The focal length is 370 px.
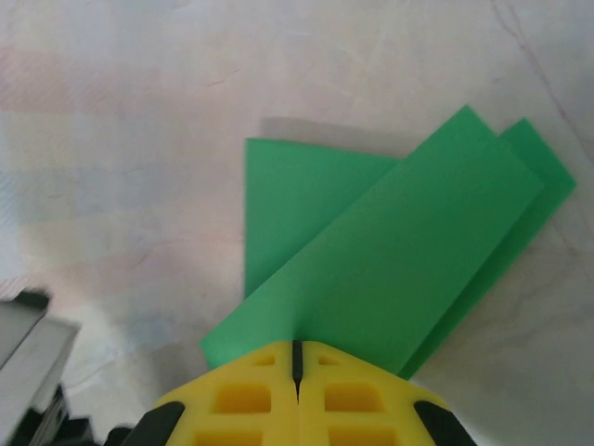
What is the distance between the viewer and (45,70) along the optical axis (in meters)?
0.209

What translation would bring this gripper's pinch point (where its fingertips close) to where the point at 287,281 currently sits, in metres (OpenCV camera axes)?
(-0.003, -0.021, 0.001)

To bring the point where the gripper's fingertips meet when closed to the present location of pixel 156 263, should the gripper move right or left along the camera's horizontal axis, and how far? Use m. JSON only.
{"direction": "left", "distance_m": 0.064}

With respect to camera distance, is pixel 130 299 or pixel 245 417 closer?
pixel 245 417

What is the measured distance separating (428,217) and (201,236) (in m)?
0.090

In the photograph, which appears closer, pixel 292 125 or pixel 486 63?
pixel 486 63

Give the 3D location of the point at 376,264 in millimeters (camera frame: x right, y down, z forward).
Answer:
(19, 9, 83)

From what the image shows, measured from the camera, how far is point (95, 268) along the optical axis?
8.45 inches

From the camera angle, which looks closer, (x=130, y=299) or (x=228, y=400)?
(x=228, y=400)

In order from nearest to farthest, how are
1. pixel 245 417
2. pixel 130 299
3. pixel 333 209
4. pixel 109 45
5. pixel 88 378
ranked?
pixel 245 417, pixel 333 209, pixel 109 45, pixel 130 299, pixel 88 378

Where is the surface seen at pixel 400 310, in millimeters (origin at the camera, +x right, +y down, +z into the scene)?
(24, 19, 82)

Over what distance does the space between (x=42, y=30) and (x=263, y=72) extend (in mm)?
175

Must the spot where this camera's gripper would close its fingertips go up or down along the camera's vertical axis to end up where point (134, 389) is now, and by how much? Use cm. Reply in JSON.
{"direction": "down", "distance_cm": 6.1}

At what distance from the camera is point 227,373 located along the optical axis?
2.88 inches

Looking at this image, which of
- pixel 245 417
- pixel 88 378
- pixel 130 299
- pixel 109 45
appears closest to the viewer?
pixel 245 417

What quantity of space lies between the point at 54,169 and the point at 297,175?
7.92 inches

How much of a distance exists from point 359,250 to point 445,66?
0.141 ft

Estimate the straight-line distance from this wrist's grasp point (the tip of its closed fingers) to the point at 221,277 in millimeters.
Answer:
54

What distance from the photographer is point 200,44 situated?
121mm

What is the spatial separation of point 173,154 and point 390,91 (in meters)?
0.091

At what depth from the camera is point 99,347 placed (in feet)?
0.764

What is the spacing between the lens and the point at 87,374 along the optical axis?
257 mm

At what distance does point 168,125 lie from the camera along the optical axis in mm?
141

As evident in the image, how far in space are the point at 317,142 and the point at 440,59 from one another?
0.116 feet

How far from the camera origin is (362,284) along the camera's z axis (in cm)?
8.5

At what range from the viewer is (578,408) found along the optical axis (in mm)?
71

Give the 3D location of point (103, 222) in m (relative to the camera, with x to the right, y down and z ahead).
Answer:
(-0.102, -0.001, 0.195)
